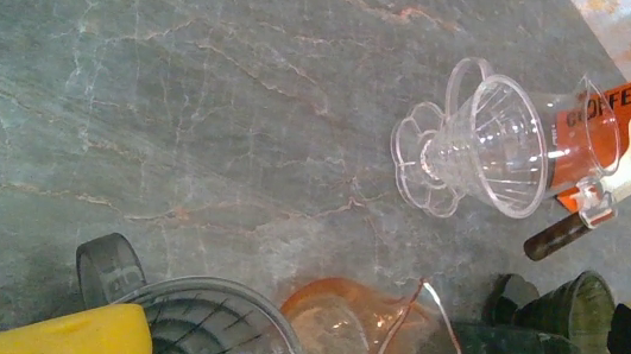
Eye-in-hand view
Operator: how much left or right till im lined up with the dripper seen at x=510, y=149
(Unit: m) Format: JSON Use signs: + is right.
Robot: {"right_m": 0.109}
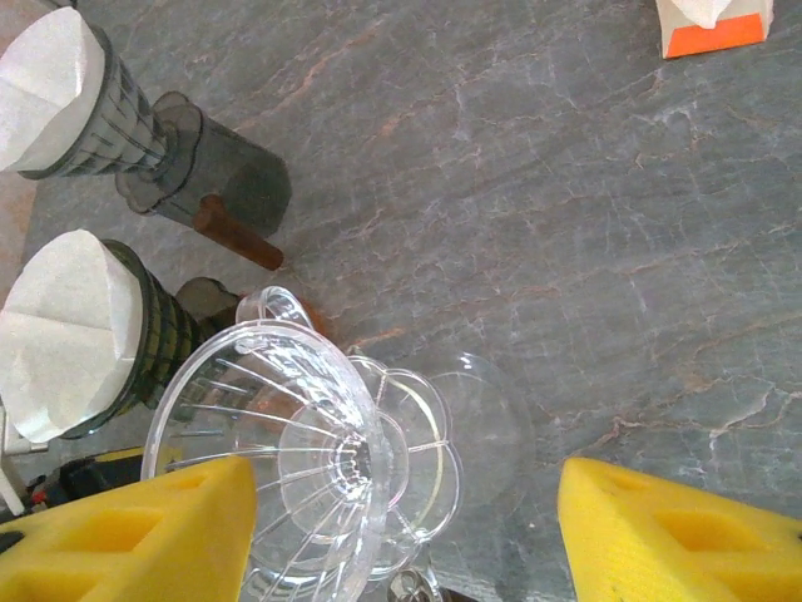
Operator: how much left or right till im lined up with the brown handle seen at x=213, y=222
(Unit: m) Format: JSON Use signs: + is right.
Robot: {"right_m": -0.135}
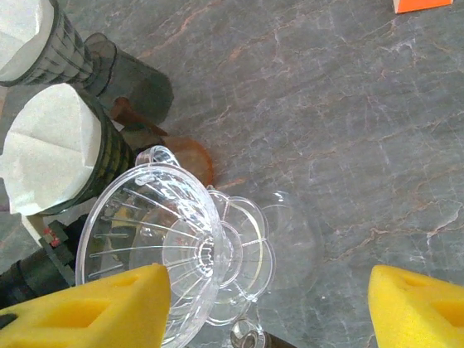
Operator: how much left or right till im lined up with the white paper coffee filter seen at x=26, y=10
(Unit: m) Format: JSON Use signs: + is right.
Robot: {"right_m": -0.228}
